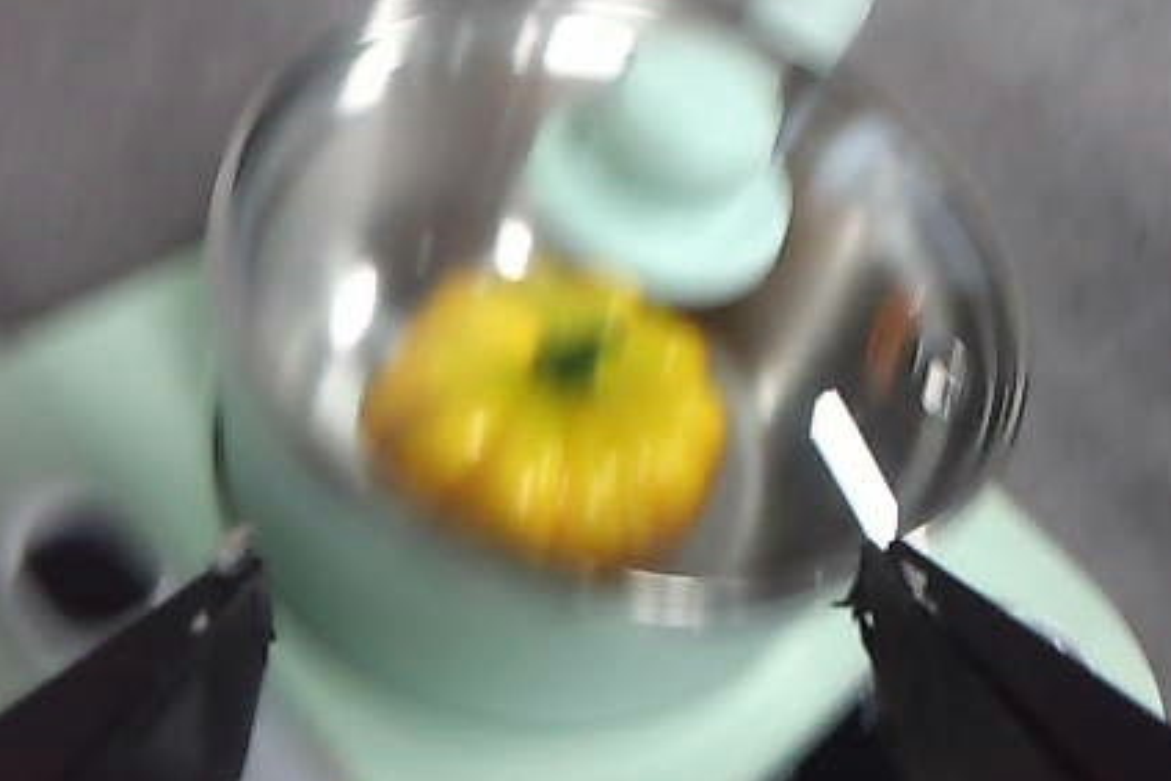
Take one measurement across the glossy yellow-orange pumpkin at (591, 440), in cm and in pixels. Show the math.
Real size ≈ 7.3 cm
Edges: (413, 325), (698, 510)
Apparent size = √((698 - 413)² + (510 - 325)²) = 340 px
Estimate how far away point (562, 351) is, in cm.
24.8
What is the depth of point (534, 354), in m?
0.251
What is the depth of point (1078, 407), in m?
0.444
